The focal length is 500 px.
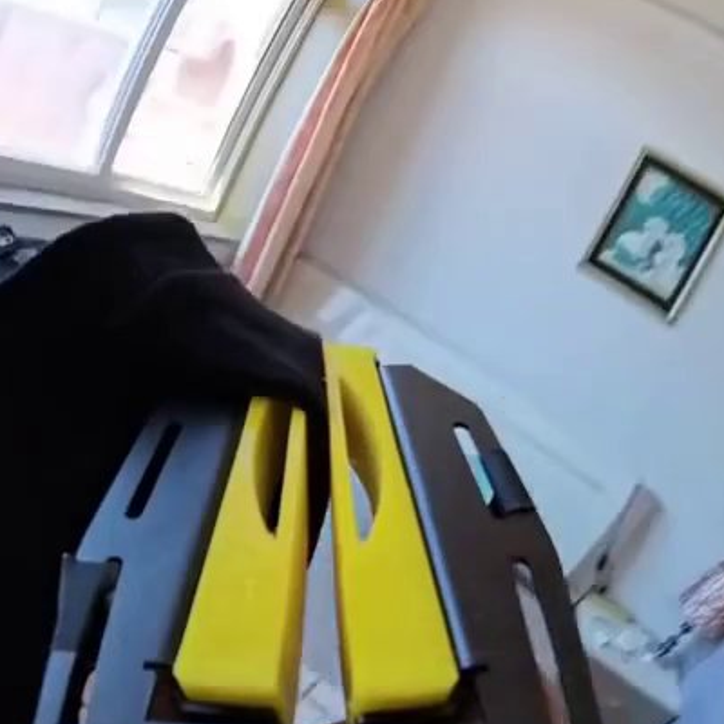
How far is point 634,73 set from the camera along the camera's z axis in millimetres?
1983

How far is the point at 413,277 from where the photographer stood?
2348 millimetres

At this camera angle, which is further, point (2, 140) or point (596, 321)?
point (596, 321)

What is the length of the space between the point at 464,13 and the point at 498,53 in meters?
0.291

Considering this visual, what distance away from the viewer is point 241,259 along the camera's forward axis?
2228 mm

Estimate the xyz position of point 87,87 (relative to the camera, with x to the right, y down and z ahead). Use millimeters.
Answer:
(-924, -973, 1469)

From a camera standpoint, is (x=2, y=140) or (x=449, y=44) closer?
(x=2, y=140)

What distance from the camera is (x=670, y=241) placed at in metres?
1.990

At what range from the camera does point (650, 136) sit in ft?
6.510

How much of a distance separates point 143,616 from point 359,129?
2.608 m

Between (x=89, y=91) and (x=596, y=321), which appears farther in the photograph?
(x=596, y=321)

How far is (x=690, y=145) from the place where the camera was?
6.334 feet

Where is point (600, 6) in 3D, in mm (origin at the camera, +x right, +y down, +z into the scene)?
(1167, -1738, 2000)

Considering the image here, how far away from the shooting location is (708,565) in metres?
1.886

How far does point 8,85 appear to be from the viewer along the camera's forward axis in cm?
120.2

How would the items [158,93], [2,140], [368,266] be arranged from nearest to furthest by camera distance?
[2,140] < [158,93] < [368,266]

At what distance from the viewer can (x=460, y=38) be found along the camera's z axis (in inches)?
86.53

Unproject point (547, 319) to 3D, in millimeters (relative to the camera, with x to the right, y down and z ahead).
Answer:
(816, -195, 2162)

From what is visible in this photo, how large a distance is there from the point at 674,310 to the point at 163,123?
2.284m

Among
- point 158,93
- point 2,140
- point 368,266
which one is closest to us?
point 2,140

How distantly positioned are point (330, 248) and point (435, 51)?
111.9 cm

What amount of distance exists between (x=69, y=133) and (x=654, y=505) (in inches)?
108.44

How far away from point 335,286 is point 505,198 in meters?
0.905
